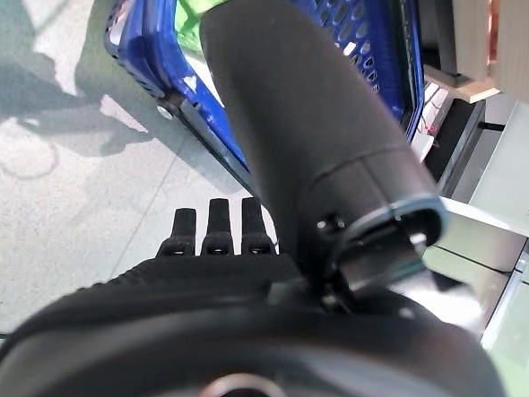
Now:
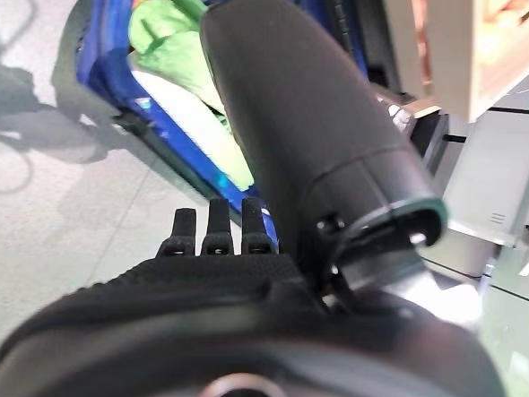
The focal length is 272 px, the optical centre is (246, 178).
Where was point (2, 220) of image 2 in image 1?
[33, 205]
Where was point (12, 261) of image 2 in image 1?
[43, 246]
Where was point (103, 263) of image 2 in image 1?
[130, 249]
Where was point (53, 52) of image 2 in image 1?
[81, 32]
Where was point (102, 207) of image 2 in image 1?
[130, 194]
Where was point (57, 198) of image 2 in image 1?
[86, 184]
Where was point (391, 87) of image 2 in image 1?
[442, 68]
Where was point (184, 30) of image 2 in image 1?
hidden
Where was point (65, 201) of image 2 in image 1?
[94, 187]
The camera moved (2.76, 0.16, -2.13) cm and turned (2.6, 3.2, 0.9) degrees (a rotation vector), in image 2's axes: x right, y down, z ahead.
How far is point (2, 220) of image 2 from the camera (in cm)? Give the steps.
Match in image 1: (33, 205)
Lens distortion: small
Corrected for the turn = (33, 205) rotated by (-2.6, -3.2, -0.9) degrees = (7, 223)
Shift in x = 7 − 2 = 5 px, too small to triangulate
Depth by eye ≈ 41.2 cm
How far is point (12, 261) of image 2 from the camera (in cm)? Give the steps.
Match in image 1: (43, 246)
Lens distortion: small
Corrected for the turn = (43, 246) rotated by (-2.6, -3.2, -0.9) degrees = (17, 266)
Shift in x = 17 − 12 = 5 px, too small to triangulate
Depth by eye ≈ 43.4 cm
